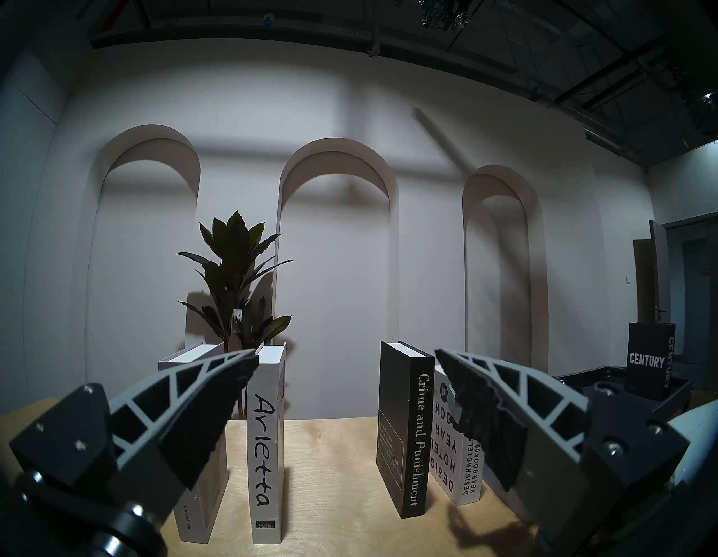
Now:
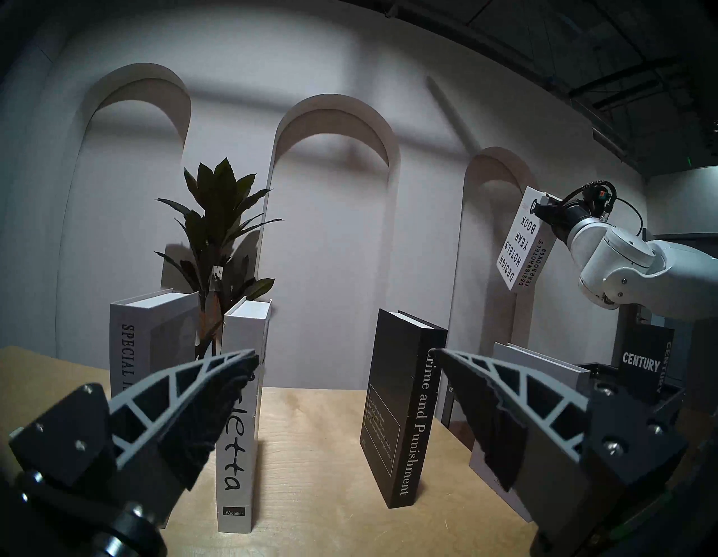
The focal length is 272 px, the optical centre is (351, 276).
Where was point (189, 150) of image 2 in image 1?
[201, 204]
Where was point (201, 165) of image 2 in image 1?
[215, 220]
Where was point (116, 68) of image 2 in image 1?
[123, 131]
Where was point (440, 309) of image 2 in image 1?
[455, 327]
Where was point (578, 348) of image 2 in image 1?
[601, 352]
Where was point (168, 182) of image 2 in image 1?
[185, 235]
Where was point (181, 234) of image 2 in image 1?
[202, 283]
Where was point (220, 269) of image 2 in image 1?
[239, 311]
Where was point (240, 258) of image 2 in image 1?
[257, 300]
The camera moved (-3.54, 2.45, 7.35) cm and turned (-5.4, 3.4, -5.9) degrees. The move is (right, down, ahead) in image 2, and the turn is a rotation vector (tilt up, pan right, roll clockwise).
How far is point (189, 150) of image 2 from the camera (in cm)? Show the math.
Match in image 1: (201, 204)
Lens distortion: too large to triangulate
Depth by eye ≈ 139.4 cm
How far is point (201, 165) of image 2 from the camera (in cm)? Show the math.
Match in image 1: (215, 220)
Lens distortion: too large to triangulate
Depth by eye ≈ 110.3 cm
